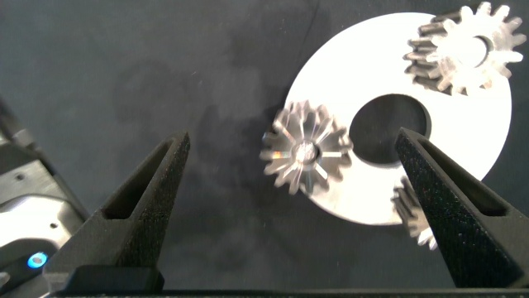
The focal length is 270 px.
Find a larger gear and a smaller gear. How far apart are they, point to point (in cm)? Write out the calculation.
Larger gear: pixel (461, 54), depth ≈ 13.0 cm
Smaller gear: pixel (307, 149), depth ≈ 14.7 cm
Offset in the image plane ≈ 8.6 cm
Depth offset = 14.7 - 13.0 = 1.7 cm
Straight-line distance = sqrt(offset in the image plane^2 + depth offset^2) = sqrt(8.6^2 + 1.7^2) = 8.8 cm
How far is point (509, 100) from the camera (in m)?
0.16
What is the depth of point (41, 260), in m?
0.31
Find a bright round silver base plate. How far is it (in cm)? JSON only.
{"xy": [351, 73], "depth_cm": 16.1}
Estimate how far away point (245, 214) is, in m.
0.21
